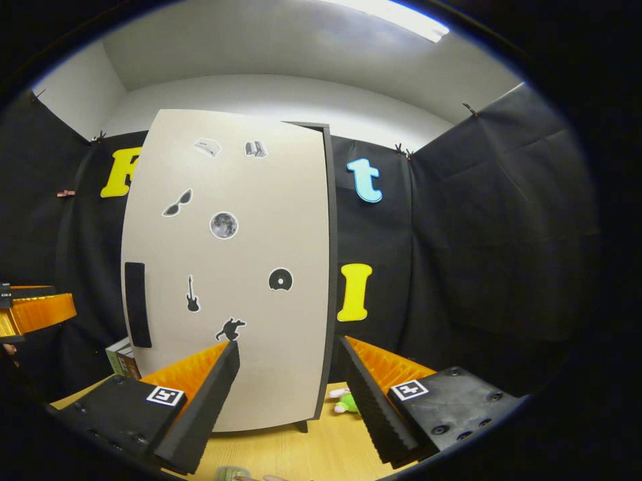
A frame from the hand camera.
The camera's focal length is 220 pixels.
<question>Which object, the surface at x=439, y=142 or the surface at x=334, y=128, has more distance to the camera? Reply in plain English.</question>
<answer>Between the surface at x=439, y=142 and the surface at x=334, y=128, the greater distance from the camera belongs to the surface at x=334, y=128.</answer>
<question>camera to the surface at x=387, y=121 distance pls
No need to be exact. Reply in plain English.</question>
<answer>The camera sees the surface at x=387, y=121 at a depth of 1232 millimetres.</answer>
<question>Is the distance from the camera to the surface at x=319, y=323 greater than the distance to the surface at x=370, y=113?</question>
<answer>No.</answer>
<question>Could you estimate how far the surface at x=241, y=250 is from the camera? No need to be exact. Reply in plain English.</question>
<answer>The surface at x=241, y=250 appears at a camera distance of 307 millimetres.</answer>
